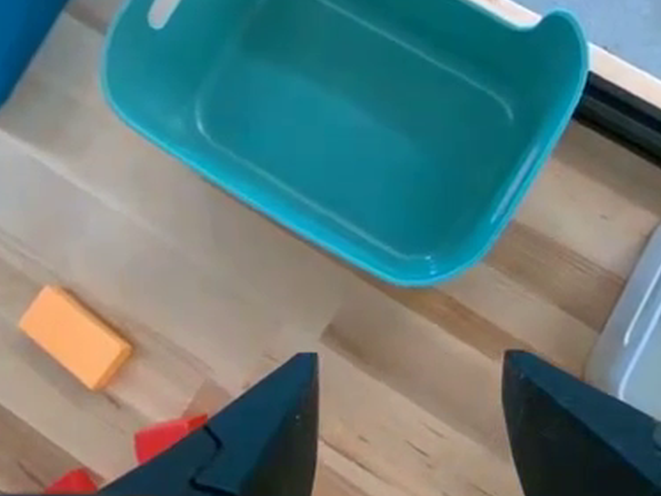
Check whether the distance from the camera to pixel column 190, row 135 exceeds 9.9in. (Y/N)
Y.
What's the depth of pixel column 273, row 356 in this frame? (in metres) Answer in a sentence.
The depth of pixel column 273, row 356 is 0.334m.
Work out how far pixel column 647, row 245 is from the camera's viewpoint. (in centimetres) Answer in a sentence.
Pixel column 647, row 245 sits 30.8cm from the camera.
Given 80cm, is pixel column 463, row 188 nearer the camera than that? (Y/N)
Y.
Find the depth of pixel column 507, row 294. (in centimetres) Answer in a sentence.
In camera coordinates, pixel column 507, row 294 has a depth of 32.2cm.
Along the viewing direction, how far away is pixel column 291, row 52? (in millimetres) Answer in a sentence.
Pixel column 291, row 52 appears at a camera distance of 353mm.
